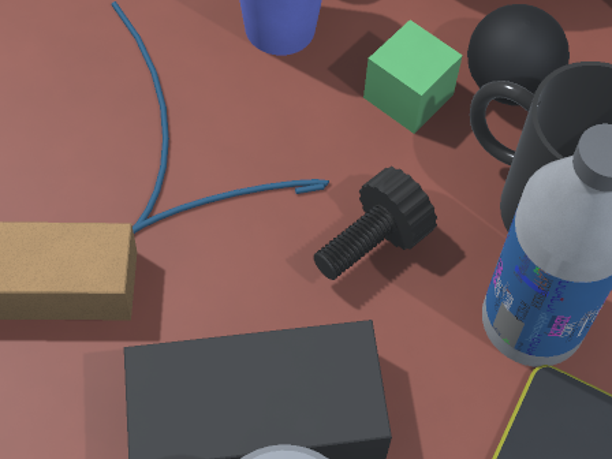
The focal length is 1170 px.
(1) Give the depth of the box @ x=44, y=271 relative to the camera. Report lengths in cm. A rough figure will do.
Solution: 66
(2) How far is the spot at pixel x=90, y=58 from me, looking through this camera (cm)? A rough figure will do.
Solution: 78
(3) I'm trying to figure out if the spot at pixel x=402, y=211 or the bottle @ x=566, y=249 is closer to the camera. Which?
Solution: bottle @ x=566, y=249
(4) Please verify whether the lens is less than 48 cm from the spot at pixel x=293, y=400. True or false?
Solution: False
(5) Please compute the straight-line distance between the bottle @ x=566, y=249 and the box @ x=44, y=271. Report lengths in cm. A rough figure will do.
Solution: 29
